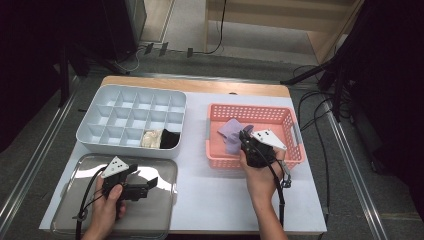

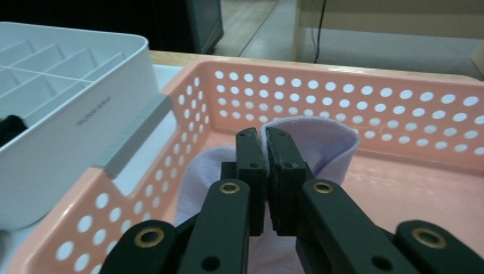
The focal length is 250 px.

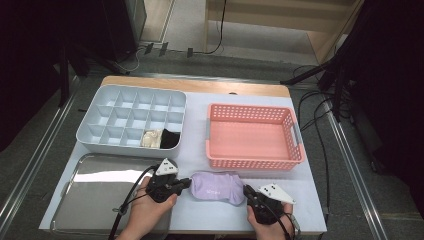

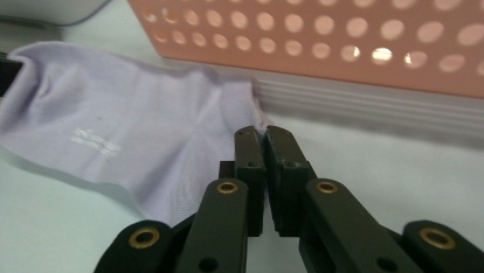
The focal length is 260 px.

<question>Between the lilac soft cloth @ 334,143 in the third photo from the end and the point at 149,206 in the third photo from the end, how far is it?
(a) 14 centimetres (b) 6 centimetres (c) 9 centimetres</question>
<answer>a</answer>
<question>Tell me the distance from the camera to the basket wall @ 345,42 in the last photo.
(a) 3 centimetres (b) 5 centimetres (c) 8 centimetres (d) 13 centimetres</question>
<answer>d</answer>
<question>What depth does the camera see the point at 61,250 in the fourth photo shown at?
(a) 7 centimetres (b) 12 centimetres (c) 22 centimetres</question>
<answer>b</answer>
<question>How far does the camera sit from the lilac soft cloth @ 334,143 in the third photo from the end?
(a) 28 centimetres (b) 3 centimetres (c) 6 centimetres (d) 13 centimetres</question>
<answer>d</answer>
